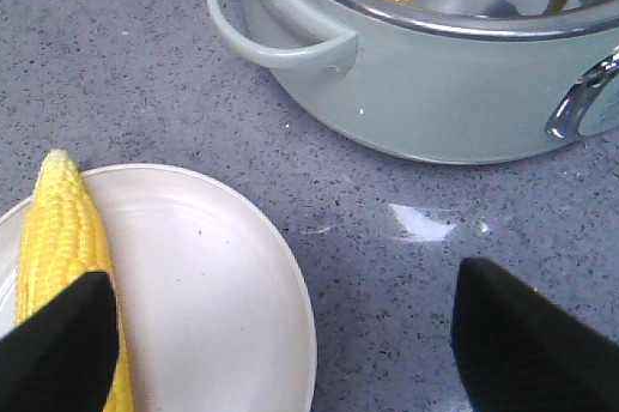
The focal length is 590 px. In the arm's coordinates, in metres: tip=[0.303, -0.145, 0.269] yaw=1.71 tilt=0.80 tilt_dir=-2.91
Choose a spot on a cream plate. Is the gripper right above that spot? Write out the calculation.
Cream plate: pixel (226, 300)
Going straight down, the gripper lands at: (308, 369)
Gap right in the picture ≈ -0.043 m
Gap up in the picture ≈ 0.036 m
Picture right, in the arm's axes = (cos(yaw), sin(yaw)) = (cos(1.71), sin(1.71)) = (-0.139, 0.990)
Picture up, in the arm's axes = (-sin(yaw), cos(yaw)) = (-0.990, -0.139)
Move = gap right × picture right + gap up × picture up = -0.043 × (-0.139, 0.990) + 0.036 × (-0.990, -0.139) = (-0.030, -0.048) m
New position = tip + move = (0.303, -0.145) + (-0.030, -0.048) = (0.273, -0.193) m
Distance to move = √((-0.030)² + (-0.048)²) = 0.057 m
Lined up (within 0.02 m)? 0.057 ≥ 0.02, so no
